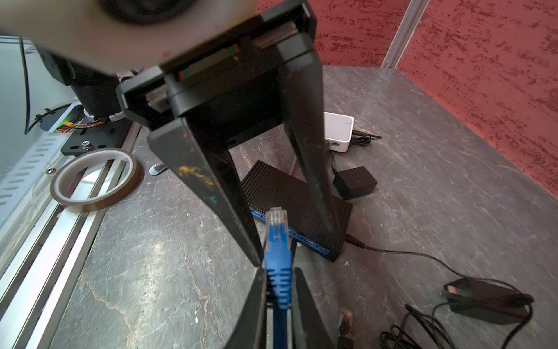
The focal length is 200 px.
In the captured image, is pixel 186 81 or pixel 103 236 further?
pixel 103 236

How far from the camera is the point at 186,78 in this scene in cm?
9.2

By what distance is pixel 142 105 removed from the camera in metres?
0.10

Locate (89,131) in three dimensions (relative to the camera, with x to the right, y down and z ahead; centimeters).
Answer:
(-30.1, -5.7, 31.7)

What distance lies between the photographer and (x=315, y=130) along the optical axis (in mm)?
93

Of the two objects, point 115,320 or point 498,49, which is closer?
point 115,320

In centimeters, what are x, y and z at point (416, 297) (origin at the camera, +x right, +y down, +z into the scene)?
(15.8, 13.4, 21.8)

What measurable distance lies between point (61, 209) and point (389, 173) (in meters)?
0.47

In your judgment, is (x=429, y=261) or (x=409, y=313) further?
(x=429, y=261)

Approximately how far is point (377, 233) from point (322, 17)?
595 millimetres

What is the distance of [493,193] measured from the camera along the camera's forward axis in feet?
1.09

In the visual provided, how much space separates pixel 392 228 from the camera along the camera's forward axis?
0.887 feet

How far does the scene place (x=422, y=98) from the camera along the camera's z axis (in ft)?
1.77

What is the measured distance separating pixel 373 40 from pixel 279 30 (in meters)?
0.73

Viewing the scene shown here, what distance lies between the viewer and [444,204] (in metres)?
0.31

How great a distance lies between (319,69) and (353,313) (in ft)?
0.73

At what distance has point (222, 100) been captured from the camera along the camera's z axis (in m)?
0.09
